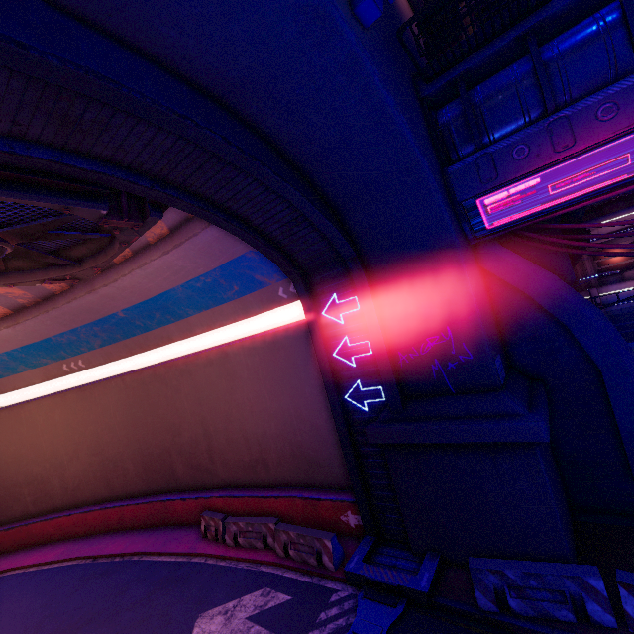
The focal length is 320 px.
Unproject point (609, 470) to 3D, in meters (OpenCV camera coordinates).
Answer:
(8.08, 4.22, 8.75)

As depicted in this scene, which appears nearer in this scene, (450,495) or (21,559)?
(450,495)

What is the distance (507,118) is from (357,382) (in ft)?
26.5

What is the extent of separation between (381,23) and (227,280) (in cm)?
860

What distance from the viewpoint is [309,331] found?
34.8 ft

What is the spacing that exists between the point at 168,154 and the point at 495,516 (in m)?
11.1

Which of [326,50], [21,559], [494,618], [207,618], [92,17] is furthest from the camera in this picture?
[21,559]

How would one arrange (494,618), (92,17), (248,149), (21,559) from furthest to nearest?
(21,559)
(494,618)
(248,149)
(92,17)

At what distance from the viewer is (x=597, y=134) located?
670 cm

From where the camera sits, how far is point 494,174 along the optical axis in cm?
783

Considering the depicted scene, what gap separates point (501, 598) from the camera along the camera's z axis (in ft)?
23.3

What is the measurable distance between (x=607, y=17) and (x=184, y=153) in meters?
9.13

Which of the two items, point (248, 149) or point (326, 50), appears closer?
point (326, 50)

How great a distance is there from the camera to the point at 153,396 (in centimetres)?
1582

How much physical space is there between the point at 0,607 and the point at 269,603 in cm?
1218

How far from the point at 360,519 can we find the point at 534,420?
6732 millimetres

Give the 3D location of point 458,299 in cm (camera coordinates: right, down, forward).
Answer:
(361, -44, 812)

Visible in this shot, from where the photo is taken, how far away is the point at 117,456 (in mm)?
16672

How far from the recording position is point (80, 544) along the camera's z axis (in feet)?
51.9

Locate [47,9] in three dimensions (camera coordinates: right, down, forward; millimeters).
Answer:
(-3346, -3813, 3930)

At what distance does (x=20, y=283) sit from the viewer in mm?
9250

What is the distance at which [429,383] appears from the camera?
8.81 metres
